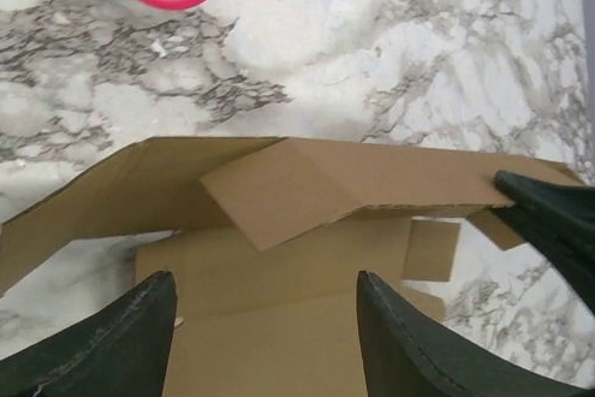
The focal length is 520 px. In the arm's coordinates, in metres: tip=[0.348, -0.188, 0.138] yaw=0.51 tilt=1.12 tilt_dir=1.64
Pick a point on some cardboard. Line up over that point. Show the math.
Cardboard: pixel (290, 211)
Where the gripper would land: (93, 274)
Error right in the image ≈ 0.017 m
Error up in the image ≈ 0.022 m
Image right, in the arm's axes = (cos(yaw), sin(yaw)) = (cos(0.51), sin(0.51)) = (0.873, 0.488)
Image up, in the arm's axes = (-sin(yaw), cos(yaw)) = (-0.488, 0.873)
Move = error right × image right + error up × image up = 0.017 × (0.873, 0.488) + 0.022 × (-0.488, 0.873) = (0.004, 0.028) m
Goal = tip + move = (0.348, -0.188) + (0.004, 0.028) = (0.352, -0.160) m
Distance to move = √(0.004² + 0.028²) = 0.028 m
Lined up already (within 0.02 m)? 0.028 ≥ 0.02, so no
